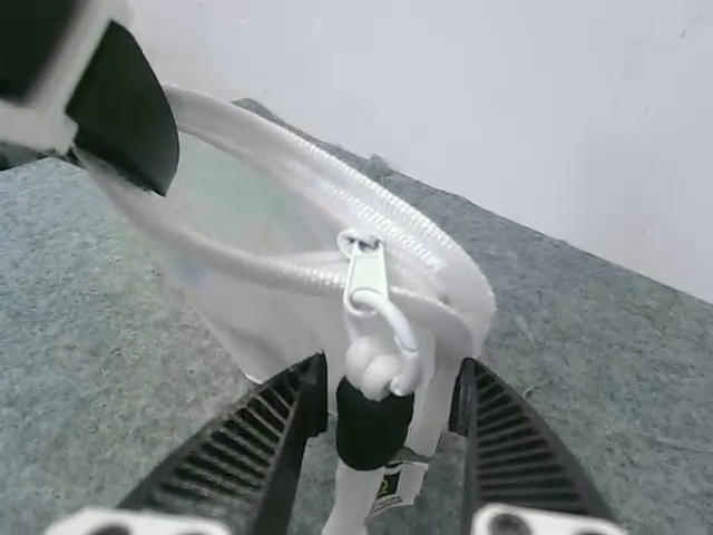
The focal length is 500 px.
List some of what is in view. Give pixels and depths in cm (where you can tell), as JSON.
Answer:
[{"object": "pale wall", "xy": [501, 100], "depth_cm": 42.9}, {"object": "slider", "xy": [363, 274]}]

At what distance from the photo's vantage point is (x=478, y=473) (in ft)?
0.291

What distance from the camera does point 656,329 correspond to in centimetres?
34.9

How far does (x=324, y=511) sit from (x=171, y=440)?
0.099 m

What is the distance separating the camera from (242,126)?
147 mm

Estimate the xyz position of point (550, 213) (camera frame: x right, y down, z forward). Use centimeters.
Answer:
(16.0, -4.8, 43.7)

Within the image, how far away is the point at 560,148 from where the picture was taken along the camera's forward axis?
0.411 meters

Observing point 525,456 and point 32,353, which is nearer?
point 525,456

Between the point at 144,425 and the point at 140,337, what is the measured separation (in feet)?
0.267

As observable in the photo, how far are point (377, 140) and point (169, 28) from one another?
40.4cm

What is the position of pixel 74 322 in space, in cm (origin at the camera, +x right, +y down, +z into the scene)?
(-21.2, 3.9, 36.4)

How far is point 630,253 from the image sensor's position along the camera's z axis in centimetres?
40.3

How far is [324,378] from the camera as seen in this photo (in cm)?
12.8

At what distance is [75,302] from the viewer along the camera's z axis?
37.9 cm

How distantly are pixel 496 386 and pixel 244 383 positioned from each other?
235mm

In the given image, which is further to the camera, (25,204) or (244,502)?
(25,204)

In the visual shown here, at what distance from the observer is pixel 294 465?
10.8 centimetres

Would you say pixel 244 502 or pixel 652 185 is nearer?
pixel 244 502
